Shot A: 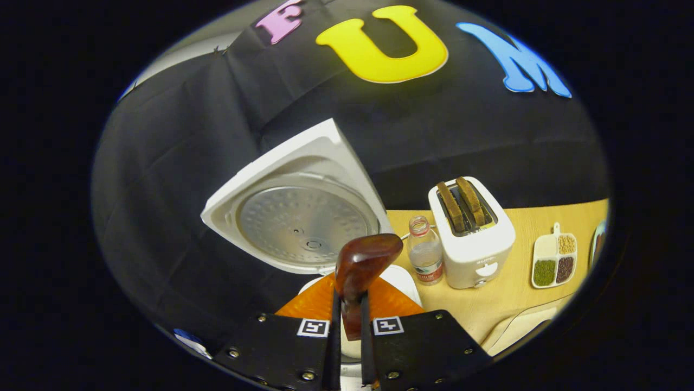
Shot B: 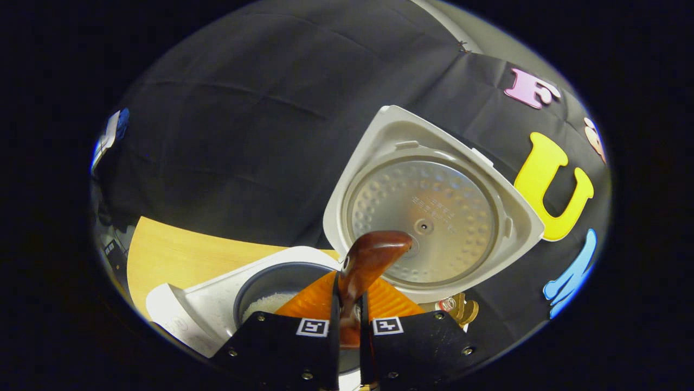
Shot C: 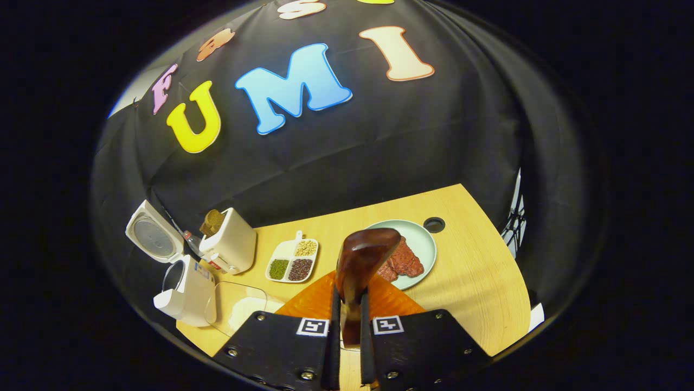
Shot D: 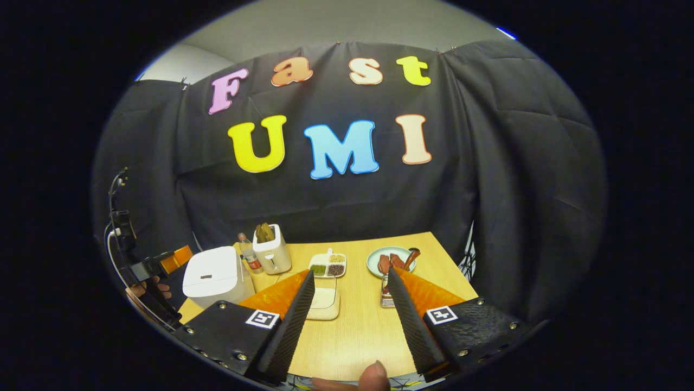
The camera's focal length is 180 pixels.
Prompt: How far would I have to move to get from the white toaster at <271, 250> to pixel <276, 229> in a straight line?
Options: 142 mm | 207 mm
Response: 142 mm

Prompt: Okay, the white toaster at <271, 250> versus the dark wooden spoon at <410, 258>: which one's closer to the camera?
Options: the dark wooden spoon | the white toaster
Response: the dark wooden spoon

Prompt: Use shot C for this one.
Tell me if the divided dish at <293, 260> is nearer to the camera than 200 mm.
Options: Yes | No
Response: No

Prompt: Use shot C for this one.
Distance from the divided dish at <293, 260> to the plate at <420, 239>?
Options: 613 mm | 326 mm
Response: 326 mm

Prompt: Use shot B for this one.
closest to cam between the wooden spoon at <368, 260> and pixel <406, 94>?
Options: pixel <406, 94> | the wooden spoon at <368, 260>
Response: the wooden spoon at <368, 260>

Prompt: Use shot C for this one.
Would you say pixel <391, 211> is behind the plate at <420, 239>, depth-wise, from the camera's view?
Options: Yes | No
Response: Yes

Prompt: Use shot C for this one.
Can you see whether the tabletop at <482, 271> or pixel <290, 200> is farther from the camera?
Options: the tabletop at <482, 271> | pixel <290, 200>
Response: pixel <290, 200>

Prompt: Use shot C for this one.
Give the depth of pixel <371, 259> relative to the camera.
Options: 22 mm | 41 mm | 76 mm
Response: 76 mm

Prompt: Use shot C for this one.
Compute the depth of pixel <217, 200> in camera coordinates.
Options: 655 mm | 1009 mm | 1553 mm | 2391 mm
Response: 655 mm

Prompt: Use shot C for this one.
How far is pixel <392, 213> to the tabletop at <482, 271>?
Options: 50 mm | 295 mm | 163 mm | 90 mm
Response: 295 mm

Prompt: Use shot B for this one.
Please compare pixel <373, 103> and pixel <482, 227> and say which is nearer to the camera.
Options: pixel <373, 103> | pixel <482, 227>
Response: pixel <482, 227>

